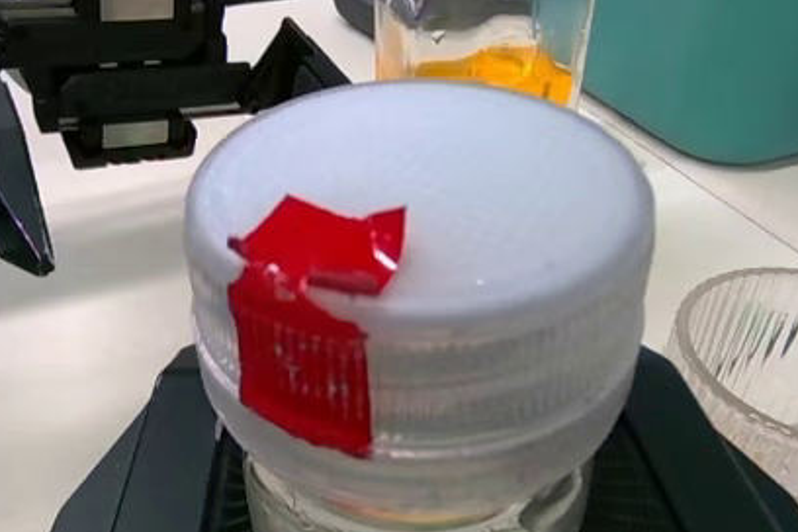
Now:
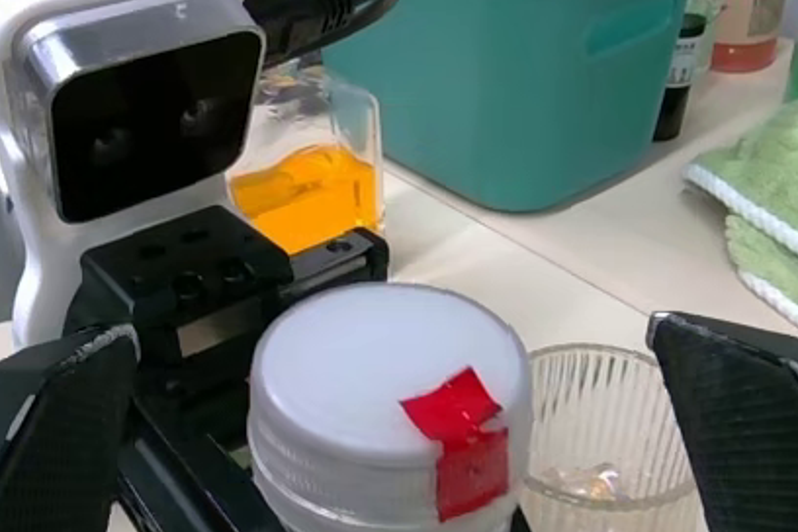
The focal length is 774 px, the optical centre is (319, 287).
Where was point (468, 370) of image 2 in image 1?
moved
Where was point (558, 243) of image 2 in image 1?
[757, 200]
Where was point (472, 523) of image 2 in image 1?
moved
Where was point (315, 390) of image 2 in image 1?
moved
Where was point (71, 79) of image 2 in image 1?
out of view
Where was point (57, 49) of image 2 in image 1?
out of view
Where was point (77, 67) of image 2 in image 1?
out of view
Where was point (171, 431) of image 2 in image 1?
moved
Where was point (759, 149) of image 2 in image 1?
out of view
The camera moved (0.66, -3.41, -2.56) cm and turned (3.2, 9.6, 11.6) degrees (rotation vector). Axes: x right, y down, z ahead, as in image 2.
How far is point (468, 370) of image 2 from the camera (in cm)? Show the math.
Match in image 1: it moved, so can't triangulate
Depth by eye: about 9.5 cm
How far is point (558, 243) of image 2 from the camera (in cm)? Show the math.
Match in image 1: (757, 200)
Lens distortion: small
With the camera's turn undone = (757, 200) rotated by (-3.2, -9.6, -11.6) degrees = (578, 181)
Parallax in y = 181 - 243 = -62 px
Pixels from centre = 181 - 287 = -106 px
Depth = (focal length * move down - pixels from centre * move ahead) / parallax = (774 * (-3.41) - (-106) * (-2.56)) / (-62) = (-2639.34 - 271.36) / (-62) = -2910.7 / (-62) = 46.9 cm
